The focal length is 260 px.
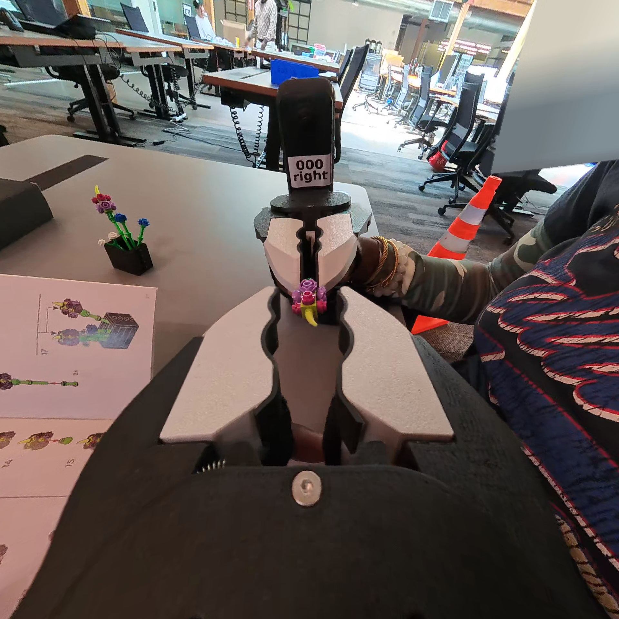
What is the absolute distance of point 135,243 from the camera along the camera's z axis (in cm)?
30.7

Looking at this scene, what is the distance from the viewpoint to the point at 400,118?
4.916 m

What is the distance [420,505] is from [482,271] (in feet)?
1.227

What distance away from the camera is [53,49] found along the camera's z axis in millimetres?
1680

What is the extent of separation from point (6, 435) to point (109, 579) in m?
0.227

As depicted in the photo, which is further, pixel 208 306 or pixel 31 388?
pixel 208 306

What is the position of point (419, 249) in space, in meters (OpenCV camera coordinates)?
(0.824, -0.452, 1.943)

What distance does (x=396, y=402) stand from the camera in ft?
0.228

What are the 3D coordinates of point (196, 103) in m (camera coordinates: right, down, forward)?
(-1.741, -3.175, 4.012)

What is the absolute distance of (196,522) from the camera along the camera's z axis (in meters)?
0.045

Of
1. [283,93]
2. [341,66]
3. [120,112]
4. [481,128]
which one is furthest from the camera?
[120,112]

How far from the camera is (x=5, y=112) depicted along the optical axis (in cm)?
263.9

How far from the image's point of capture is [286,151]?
0.224m

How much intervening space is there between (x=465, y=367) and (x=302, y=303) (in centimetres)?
25.0

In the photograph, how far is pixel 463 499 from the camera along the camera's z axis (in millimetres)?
48

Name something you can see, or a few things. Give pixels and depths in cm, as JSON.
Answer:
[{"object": "black lego pot", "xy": [129, 254], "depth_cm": 29.2}, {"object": "grey table", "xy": [207, 201], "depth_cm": 47.8}, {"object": "open instruction booklet", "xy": [67, 351], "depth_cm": 18.3}, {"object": "orange cone", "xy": [469, 228], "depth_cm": 104.6}]

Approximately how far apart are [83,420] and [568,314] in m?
0.352

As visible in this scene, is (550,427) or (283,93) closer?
(550,427)
